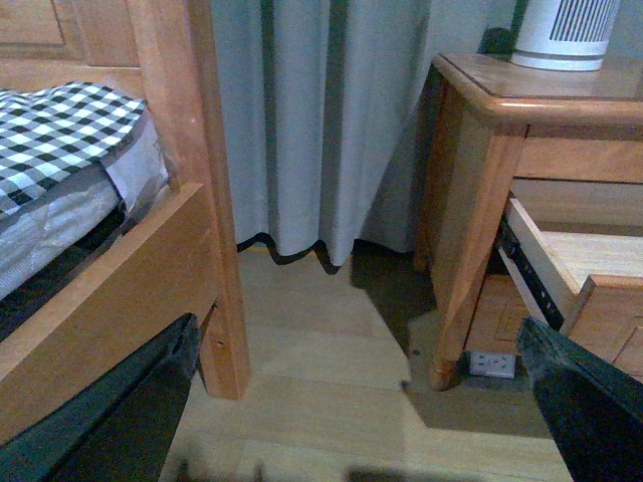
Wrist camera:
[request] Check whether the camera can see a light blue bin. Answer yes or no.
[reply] no
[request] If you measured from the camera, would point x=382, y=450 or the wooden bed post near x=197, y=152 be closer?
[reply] the wooden bed post near x=197, y=152
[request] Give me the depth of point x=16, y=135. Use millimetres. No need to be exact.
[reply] 300 mm
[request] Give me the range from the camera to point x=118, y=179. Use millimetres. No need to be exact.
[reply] 333 mm
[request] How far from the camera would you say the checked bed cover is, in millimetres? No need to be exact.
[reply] 325 mm
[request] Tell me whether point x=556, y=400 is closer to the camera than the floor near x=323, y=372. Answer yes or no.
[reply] yes
